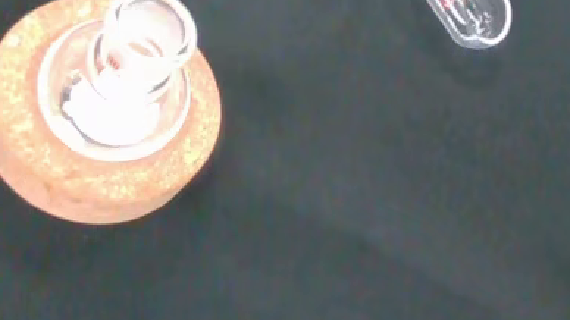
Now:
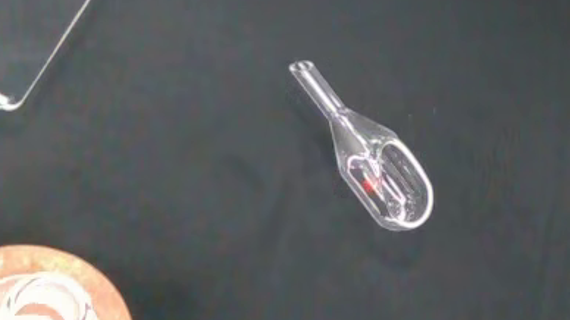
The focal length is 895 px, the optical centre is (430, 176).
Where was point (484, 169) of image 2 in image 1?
[559, 1]
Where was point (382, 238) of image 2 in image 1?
[456, 55]
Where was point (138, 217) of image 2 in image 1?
[218, 0]
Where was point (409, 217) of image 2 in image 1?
[485, 35]
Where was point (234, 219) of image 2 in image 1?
[312, 15]
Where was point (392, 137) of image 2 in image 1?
out of view
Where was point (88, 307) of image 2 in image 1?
[192, 33]
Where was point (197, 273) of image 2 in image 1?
[275, 63]
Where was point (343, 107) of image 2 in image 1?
out of view
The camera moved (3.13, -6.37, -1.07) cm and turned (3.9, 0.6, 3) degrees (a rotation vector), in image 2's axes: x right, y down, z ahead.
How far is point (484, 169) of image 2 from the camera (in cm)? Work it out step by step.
Same point in image 1: (559, 1)
Lens distortion: small
Corrected for the turn = (559, 1) rotated by (-3.9, -0.6, -3) degrees = (540, 58)
Shift in y = 58 − 169 = -111 px
Pixels from centre = 58 − 176 = -118 px
Depth = (focal length × move down − pixels from centre × move ahead) ÷ shift = (895 × (-6.37) − (-118) × (-1.07)) ÷ (-111) = (-5701.15 − 126.26) ÷ (-111) = -5827.41 ÷ (-111) = 52.5 cm
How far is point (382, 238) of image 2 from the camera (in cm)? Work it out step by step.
Same point in image 1: (456, 55)
Lens distortion: small
Corrected for the turn = (456, 55) rotated by (-3.9, -0.6, -3) degrees = (442, 116)
Shift in y = 116 − 238 = -122 px
Pixels from centre = 116 − 176 = -60 px
Depth = (focal length × move down − pixels from centre × move ahead) ÷ shift = (895 × (-6.37) − (-60) × (-1.07)) ÷ (-122) = (-5701.15 − 64.2) ÷ (-122) = -5765.35 ÷ (-122) = 47.3 cm
